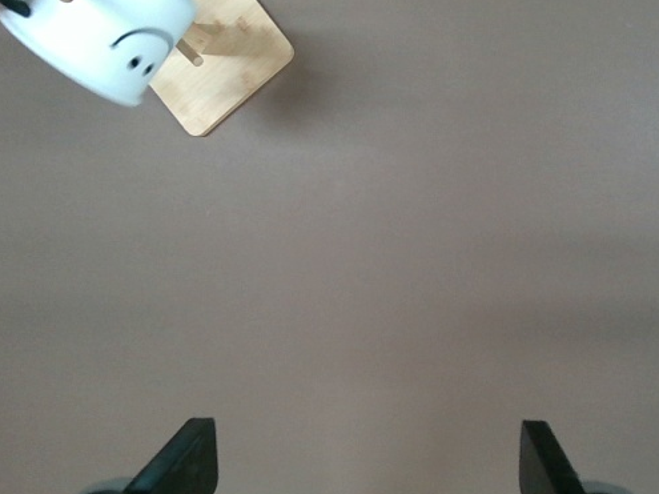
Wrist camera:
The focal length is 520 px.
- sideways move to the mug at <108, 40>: Left by 17.1 centimeters.
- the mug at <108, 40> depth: 31.7 centimeters.
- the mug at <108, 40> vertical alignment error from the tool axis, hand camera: Up by 18.0 centimeters.
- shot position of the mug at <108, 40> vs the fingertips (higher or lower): Higher.
